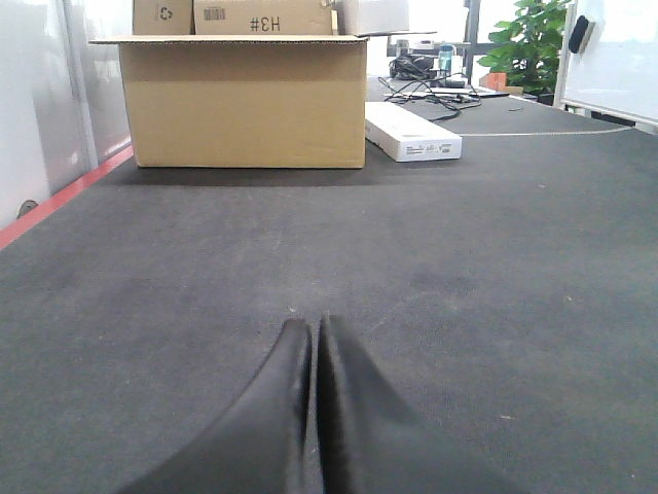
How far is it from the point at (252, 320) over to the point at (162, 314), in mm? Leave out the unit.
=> 89
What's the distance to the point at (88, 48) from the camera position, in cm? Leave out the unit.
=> 108.1
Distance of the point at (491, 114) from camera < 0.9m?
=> no
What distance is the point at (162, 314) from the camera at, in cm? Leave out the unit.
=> 49.3
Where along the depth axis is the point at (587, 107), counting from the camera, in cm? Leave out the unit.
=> 163.4
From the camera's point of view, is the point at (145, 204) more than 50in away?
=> no
